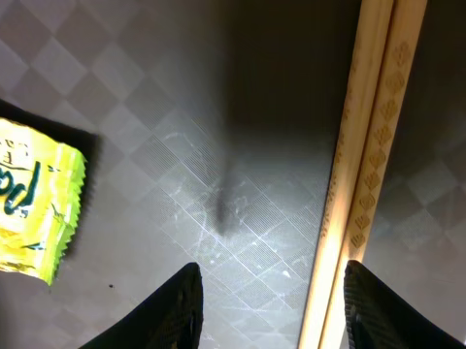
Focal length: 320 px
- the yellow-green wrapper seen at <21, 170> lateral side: left
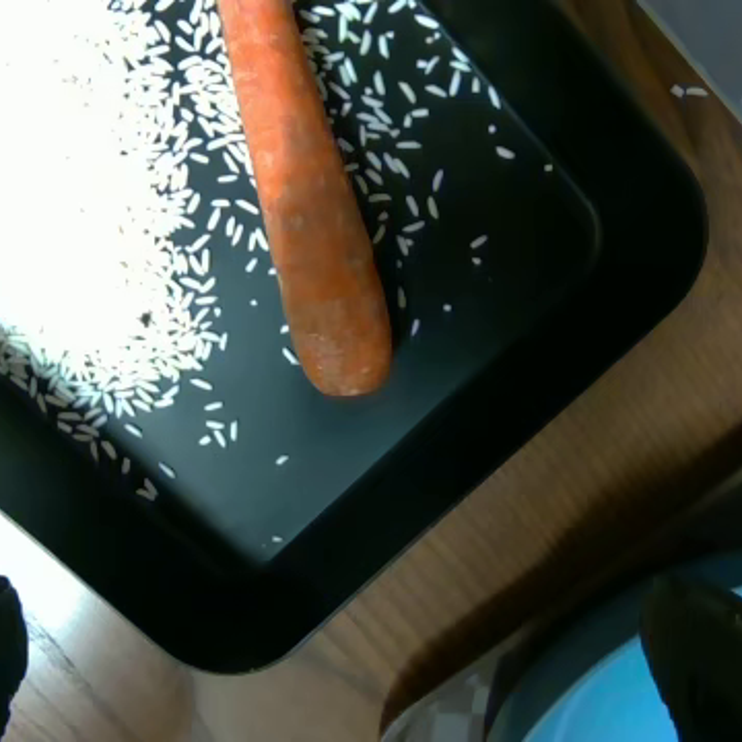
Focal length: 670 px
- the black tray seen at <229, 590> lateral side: left
